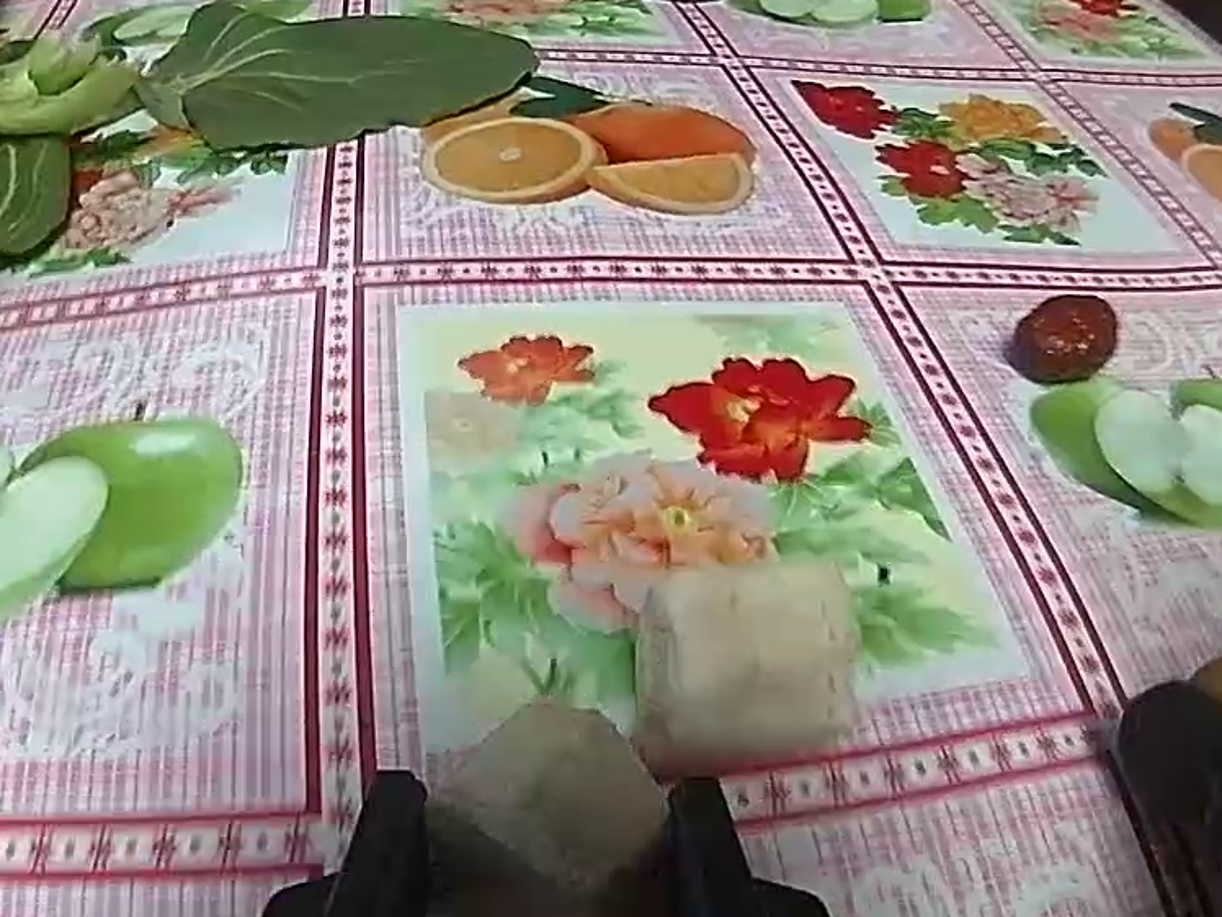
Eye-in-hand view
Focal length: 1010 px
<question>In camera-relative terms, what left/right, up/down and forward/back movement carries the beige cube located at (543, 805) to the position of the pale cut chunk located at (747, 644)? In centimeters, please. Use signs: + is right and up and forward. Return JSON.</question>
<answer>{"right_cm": 2.6, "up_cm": 1.6, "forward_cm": 1.8}</answer>
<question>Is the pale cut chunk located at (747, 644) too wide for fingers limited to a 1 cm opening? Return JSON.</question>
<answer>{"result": true}</answer>
